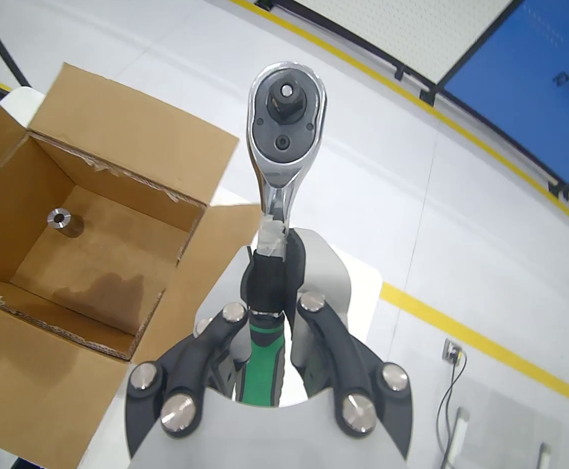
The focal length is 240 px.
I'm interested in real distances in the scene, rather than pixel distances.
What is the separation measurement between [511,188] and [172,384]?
2.628 metres

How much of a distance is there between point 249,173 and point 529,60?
2048 mm

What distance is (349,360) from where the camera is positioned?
68 mm

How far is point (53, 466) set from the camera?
221mm

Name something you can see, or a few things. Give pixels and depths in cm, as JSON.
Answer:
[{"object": "socket", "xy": [63, 221], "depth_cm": 40.0}, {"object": "box", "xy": [131, 121], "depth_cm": 35.5}]

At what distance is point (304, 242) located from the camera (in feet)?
0.345

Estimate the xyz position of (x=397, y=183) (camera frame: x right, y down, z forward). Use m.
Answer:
(0.739, -0.316, 1.581)

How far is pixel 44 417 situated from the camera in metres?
0.228

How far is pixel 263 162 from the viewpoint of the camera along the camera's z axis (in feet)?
0.336

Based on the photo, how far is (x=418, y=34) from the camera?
5.434ft

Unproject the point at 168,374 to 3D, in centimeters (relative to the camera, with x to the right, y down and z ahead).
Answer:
(-3.6, 4.4, 7.3)

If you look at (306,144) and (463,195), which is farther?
(463,195)

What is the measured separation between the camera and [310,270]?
0.091 metres

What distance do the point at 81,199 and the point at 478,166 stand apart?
242.7 centimetres

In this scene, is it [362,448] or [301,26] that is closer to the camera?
[362,448]

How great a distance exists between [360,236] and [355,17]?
5.543 feet

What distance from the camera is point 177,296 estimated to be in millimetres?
302

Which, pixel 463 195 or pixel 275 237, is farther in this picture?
pixel 463 195
